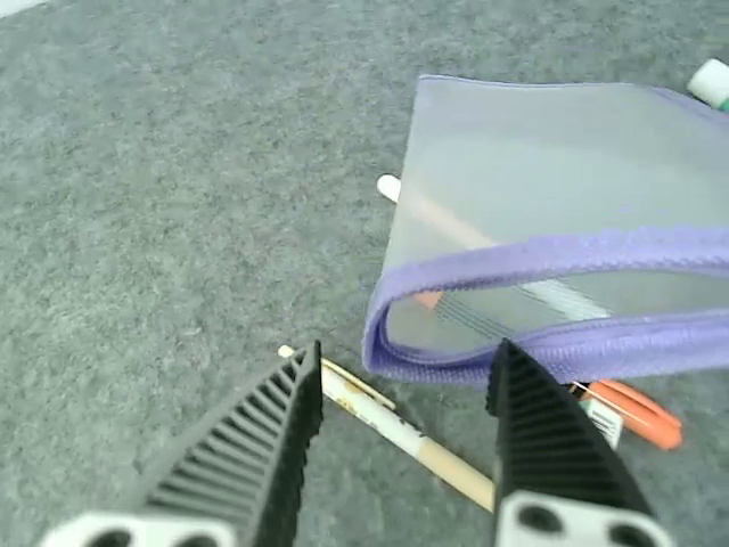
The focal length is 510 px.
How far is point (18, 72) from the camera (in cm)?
34.0
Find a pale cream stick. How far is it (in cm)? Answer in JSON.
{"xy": [343, 392], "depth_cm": 23.0}
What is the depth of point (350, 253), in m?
0.270
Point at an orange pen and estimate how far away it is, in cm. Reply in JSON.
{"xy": [646, 418], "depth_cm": 21.9}
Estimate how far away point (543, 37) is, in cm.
32.8
